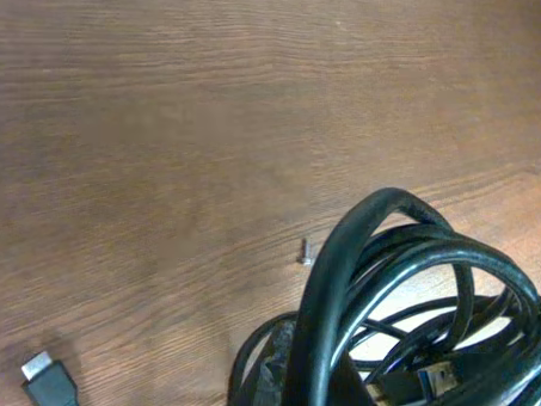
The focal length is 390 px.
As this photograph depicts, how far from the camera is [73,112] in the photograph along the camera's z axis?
280 millimetres

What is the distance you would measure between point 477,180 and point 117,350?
41.7 cm

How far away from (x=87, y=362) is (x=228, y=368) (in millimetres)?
93

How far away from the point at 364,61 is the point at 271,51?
0.365ft

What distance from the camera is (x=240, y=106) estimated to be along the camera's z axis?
13.18 inches

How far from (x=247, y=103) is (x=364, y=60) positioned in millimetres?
154

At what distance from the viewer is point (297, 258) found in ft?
1.08

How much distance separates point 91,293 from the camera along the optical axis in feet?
0.86

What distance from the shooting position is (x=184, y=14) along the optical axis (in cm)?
33.0

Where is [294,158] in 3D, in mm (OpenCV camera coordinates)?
(22, -40, 347)

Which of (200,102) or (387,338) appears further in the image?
(387,338)

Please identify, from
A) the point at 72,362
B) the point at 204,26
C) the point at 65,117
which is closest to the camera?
the point at 72,362

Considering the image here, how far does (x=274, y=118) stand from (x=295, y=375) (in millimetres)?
300

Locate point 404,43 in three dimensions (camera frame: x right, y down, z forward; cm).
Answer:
(15.7, -18.8, 44.2)

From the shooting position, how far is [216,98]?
12.88 inches

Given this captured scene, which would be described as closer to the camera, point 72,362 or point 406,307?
point 72,362

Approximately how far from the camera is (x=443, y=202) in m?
0.42

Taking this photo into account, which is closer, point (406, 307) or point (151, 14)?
point (151, 14)

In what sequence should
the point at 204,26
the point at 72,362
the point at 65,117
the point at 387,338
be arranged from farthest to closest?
1. the point at 387,338
2. the point at 204,26
3. the point at 65,117
4. the point at 72,362

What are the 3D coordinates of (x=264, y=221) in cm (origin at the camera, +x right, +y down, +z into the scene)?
(-0.4, 1.5, 32.4)

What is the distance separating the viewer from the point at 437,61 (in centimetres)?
46.2

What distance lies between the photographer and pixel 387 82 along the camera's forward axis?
0.42 metres

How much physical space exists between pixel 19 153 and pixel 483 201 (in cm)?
45.8
